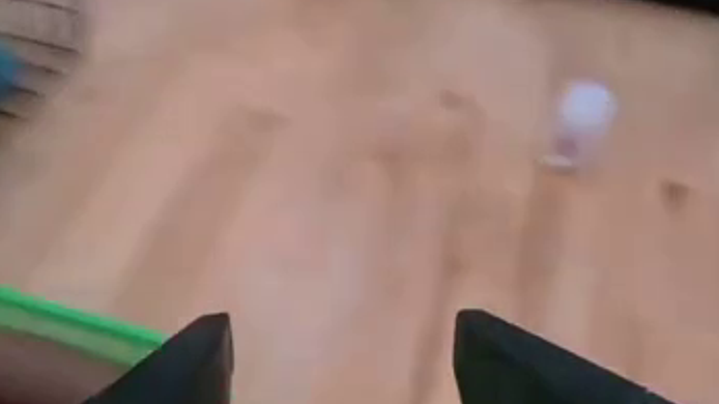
Question: Say whether the brown roll appears up or down from the small white bottle in the image.
Answer: down

Question: As pictured, is the brown roll to the left or the right of the gripper fingers?
Answer: left

Question: Direction check: does moving the small white bottle to the brown roll mean going left or right in the image?
Answer: left

